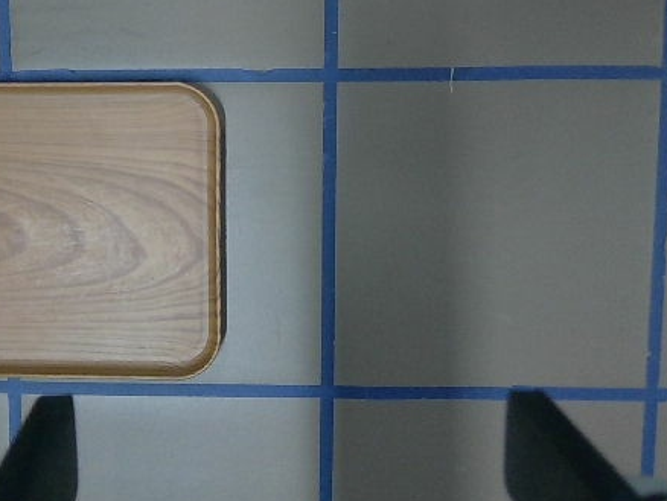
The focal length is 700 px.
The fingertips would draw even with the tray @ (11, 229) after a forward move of 37.4 centimeters.
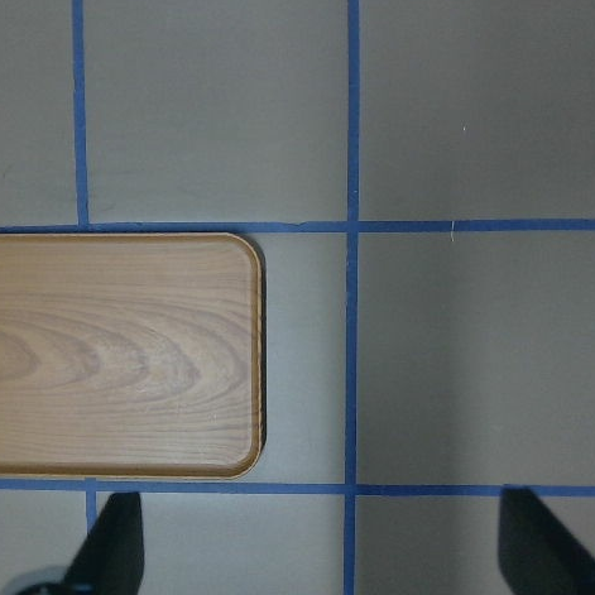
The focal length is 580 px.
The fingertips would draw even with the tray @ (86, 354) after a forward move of 37.5 centimeters.
